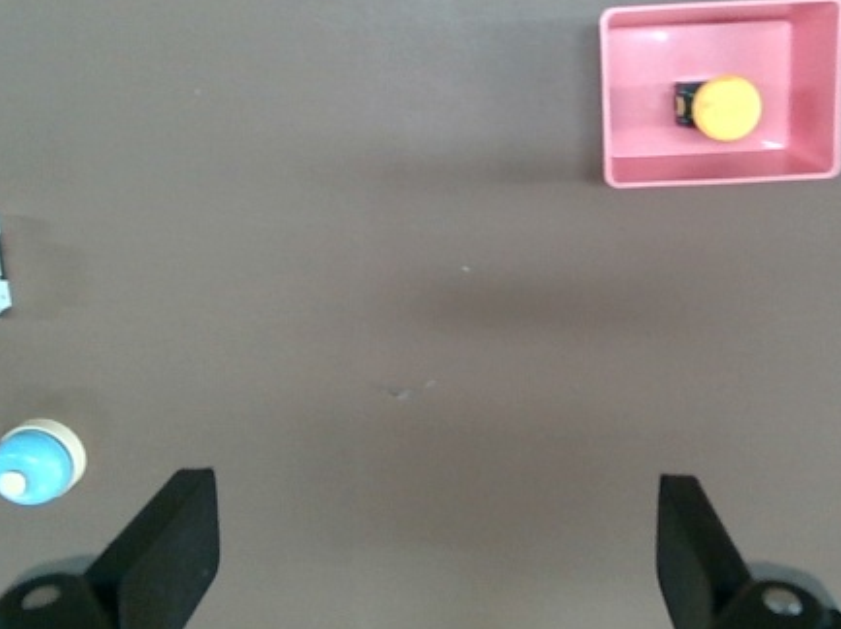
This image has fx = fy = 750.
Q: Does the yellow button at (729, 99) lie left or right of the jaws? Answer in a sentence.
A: Pretty sure it's right.
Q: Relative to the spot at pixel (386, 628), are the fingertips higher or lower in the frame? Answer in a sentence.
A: The fingertips are higher in the frame.
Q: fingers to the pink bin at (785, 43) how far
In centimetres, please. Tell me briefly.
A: Approximately 44.5 cm.
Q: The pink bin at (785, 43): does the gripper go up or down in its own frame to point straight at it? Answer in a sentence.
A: It's up.
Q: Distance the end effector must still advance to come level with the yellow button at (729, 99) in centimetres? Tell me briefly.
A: The yellow button at (729, 99): 28.7 cm.
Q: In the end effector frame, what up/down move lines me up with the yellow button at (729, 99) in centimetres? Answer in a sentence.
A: Move 9.8 cm up.
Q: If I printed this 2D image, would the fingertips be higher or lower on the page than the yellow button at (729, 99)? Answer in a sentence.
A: In the 2D image, the fingertips appear lower than the yellow button at (729, 99).
